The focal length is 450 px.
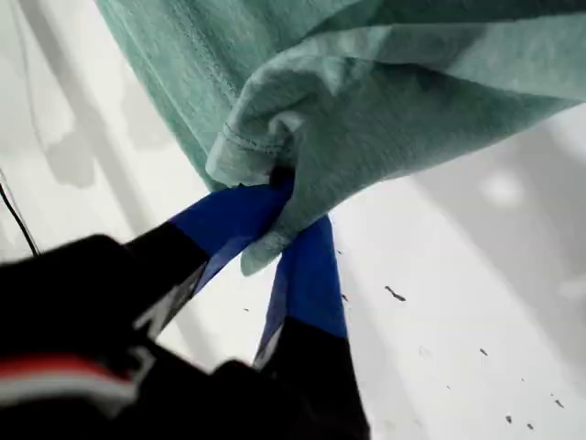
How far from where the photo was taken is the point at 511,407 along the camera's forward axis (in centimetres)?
21.5

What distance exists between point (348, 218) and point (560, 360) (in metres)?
0.107

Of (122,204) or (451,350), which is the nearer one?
(451,350)

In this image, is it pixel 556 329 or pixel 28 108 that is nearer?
pixel 556 329

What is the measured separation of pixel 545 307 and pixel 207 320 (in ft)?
0.826

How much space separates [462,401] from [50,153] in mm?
369

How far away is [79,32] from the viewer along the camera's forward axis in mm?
283

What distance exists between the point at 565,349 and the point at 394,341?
82 millimetres

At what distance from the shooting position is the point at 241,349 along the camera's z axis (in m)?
0.350

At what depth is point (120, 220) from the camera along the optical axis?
37.3 cm

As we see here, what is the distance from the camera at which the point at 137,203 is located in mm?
343

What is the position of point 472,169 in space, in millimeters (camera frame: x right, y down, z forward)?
(69, -19, 171)

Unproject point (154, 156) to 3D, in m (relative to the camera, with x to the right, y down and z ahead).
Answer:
(-0.090, -0.042, 0.299)

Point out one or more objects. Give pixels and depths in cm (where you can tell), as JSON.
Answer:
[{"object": "t-shirt", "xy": [385, 102]}, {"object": "white table", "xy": [476, 303], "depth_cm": 19.9}]

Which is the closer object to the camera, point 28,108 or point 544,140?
point 544,140

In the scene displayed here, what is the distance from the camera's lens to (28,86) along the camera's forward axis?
0.358m

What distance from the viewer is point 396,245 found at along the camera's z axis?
8.28 inches

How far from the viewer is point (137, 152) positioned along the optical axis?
309 mm
